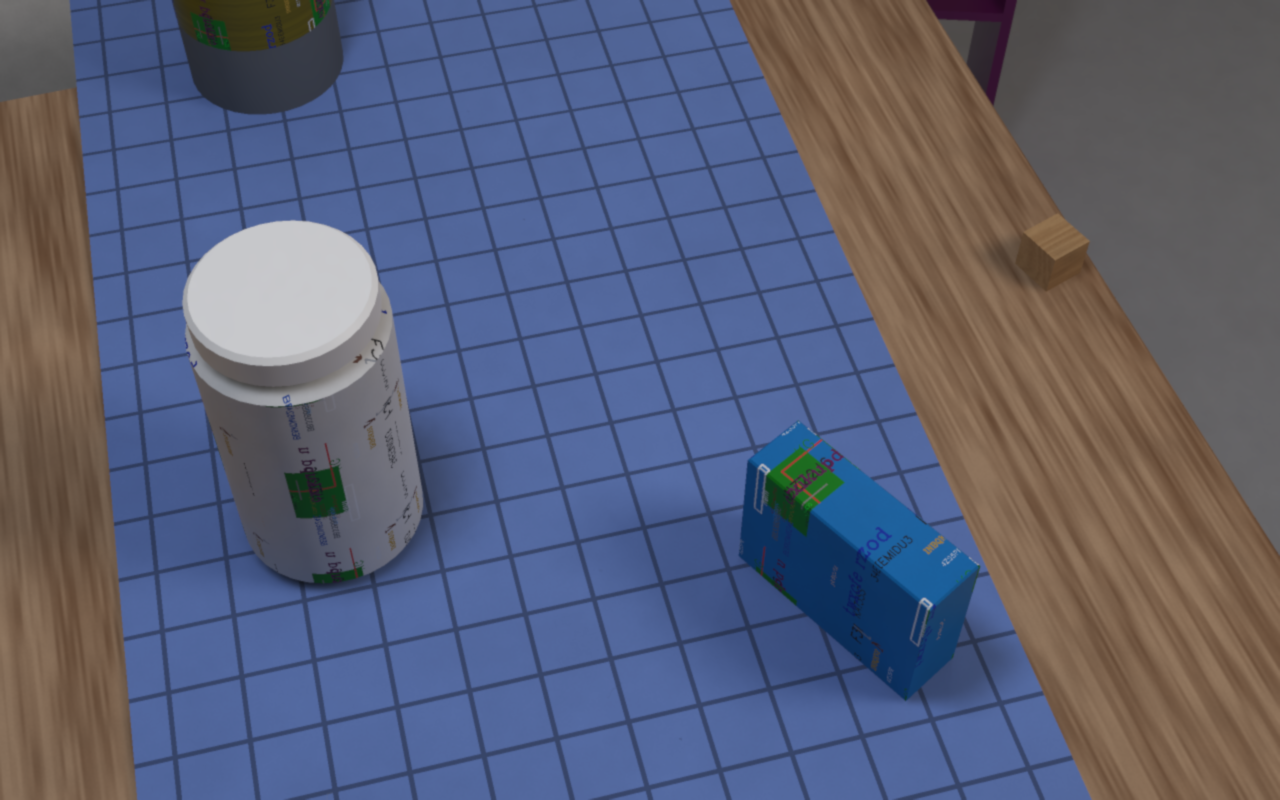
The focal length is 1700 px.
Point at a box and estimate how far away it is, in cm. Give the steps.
Location: (855, 559)
Endpoints: (747, 463), (956, 645)
Apparent span = √((956 - 747)² + (645 - 463)²) = 277 px
Physical span ≈ 10.3 cm
Depth = focal length · physical span / apparent span = 1700 · 10.3 / 277 = 63.2 cm
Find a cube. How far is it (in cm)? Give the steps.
Location: (1052, 252)
Endpoints: (1029, 276), (1073, 227)
Apparent span = √((1073 - 1029)² + (276 - 227)²) = 66 px
Physical span ≈ 2.9 cm
Depth = focal length · physical span / apparent span = 1700 · 2.9 / 66 = 74.7 cm
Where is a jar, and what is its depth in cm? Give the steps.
Location: (305, 398)
Endpoints: (213, 431), (401, 371)
Apparent span = √((401 - 213)² + (431 - 371)²) = 197 px
Physical span ≈ 7.0 cm
Depth = focal length · physical span / apparent span = 1700 · 7.0 / 197 = 60.4 cm
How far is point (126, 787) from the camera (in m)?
0.620
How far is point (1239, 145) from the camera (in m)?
2.167
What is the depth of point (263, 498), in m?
0.623
